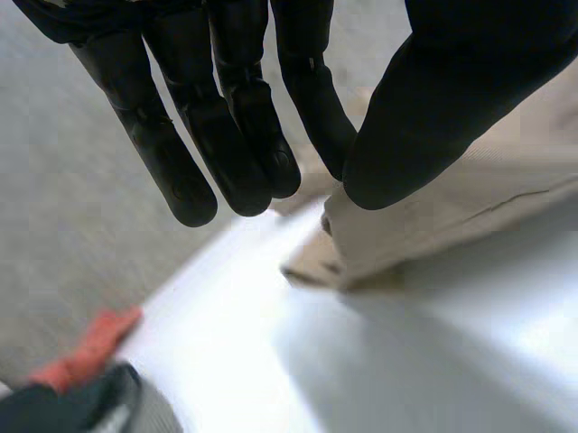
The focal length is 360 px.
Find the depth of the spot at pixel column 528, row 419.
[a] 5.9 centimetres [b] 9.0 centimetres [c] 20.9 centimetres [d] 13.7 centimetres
[d] 13.7 centimetres

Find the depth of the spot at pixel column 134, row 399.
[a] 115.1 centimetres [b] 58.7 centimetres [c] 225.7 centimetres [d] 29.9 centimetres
[d] 29.9 centimetres

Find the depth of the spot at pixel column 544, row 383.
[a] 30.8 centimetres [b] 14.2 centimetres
[b] 14.2 centimetres

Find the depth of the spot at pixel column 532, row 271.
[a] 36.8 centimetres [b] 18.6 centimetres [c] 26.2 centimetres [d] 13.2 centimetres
[b] 18.6 centimetres

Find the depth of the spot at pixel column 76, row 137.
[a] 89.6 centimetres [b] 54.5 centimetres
[b] 54.5 centimetres

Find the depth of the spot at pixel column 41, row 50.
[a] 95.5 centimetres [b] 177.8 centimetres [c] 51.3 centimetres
[c] 51.3 centimetres

